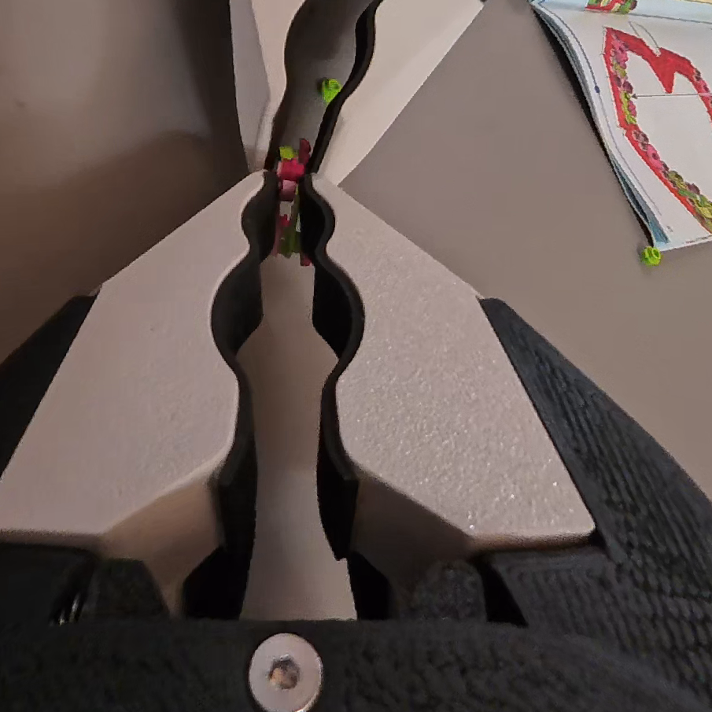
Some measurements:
Question: Determine whether point (307, 685) is positioned at a distance of less than 7.3 cm from the camera. Return a boolean.
Answer: True

Question: So how far away from us is point (156, 430) in this picture?
Answer: Roughly 7.6 cm

Question: Estimate the camera's range to point (115, 690).
Answer: Roughly 5.4 cm

Question: Depth reading at point (180, 266)?
Answer: Roughly 10.0 cm

